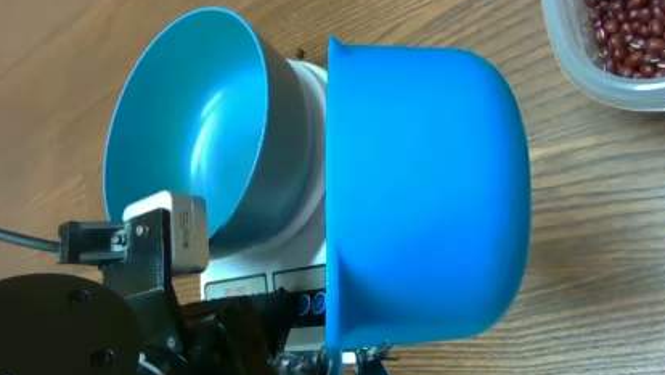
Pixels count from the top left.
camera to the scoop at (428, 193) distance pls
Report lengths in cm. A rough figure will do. 9 cm
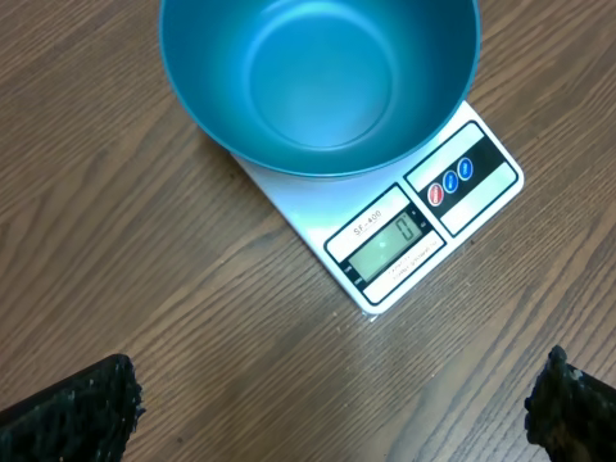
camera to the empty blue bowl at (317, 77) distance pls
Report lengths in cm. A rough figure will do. 28 cm
